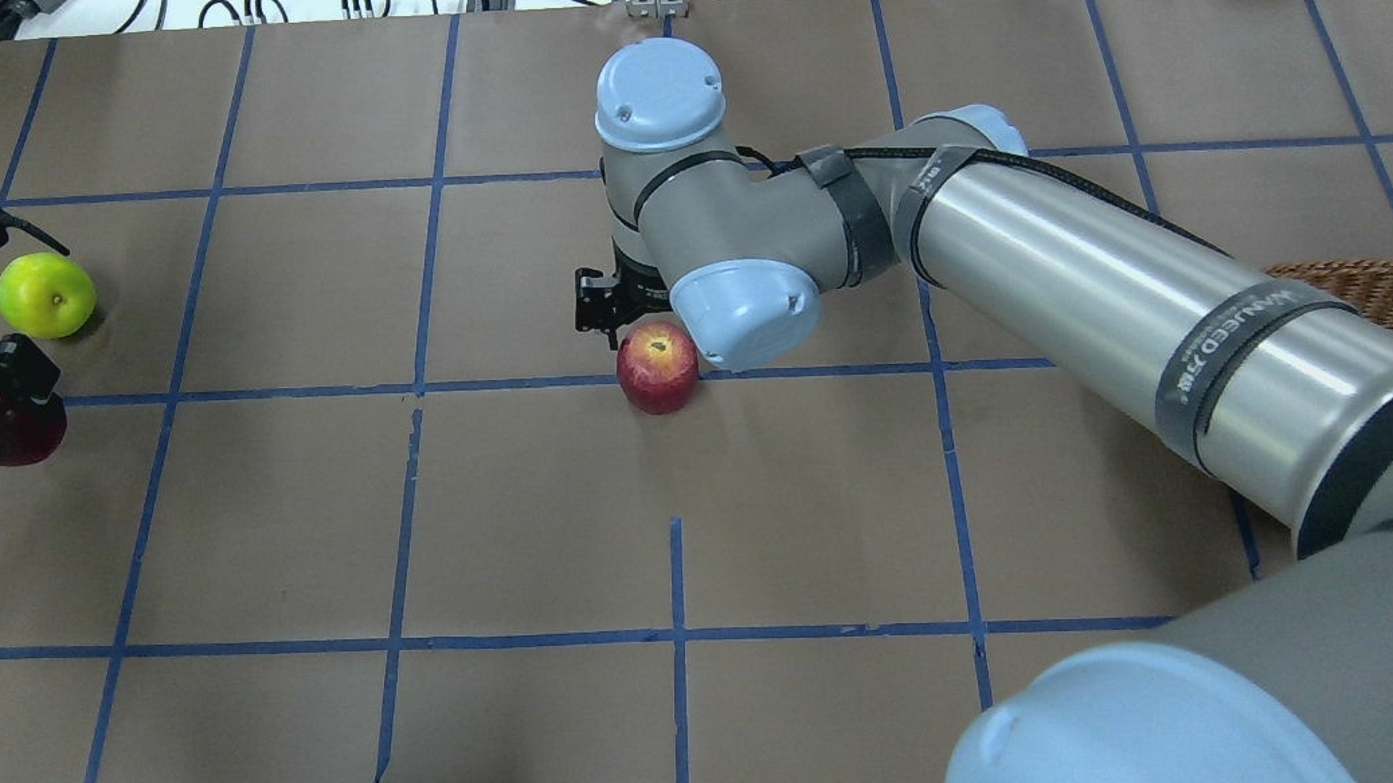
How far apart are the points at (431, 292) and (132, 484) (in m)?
0.327
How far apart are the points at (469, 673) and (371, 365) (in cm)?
31.2
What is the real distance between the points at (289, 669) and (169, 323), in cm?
38.2
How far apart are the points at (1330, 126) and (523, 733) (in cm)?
98.3
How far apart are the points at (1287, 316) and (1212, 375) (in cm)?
3.1
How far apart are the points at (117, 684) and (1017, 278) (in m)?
0.781
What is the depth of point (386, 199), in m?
0.990
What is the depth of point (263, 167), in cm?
101.2
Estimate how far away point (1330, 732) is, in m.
0.195
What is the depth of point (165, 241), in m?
0.987
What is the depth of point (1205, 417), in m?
0.345
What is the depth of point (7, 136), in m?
1.052
